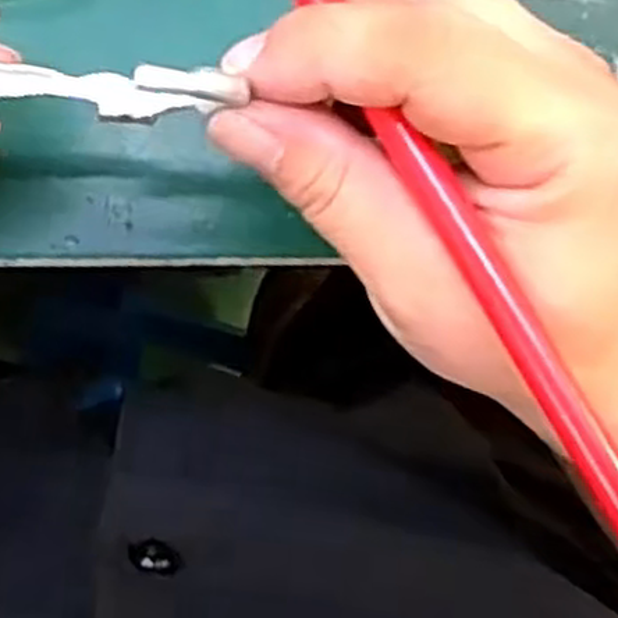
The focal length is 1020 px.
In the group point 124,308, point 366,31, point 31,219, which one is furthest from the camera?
point 124,308

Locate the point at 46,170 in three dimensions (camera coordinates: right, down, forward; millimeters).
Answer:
(-72, -38, 282)

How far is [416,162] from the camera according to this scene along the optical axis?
0.641 feet

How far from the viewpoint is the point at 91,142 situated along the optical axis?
11.14 inches

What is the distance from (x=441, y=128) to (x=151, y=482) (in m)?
0.134

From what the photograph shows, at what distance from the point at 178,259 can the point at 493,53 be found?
0.410ft

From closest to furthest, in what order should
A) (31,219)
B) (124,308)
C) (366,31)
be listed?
(366,31)
(31,219)
(124,308)

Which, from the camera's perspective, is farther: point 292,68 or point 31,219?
point 31,219

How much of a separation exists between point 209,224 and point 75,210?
36 millimetres

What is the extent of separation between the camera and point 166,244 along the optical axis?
282mm

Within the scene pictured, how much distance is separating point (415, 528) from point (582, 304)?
94mm

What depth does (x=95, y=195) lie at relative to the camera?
28.2 cm

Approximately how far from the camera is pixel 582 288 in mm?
201

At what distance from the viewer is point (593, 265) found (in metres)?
0.200

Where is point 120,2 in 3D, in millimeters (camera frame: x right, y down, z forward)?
(-52, -84, 278)

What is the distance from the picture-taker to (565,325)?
20.3 centimetres

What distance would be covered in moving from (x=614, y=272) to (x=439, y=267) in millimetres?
37

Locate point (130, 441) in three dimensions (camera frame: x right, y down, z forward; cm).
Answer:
(-4.9, 3.6, 28.6)

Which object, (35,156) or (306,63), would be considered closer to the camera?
(306,63)

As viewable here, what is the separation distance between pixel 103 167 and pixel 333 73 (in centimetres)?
11.7

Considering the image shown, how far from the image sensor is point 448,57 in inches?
7.08

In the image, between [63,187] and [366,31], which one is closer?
[366,31]

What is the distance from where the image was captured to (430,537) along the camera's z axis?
0.270m
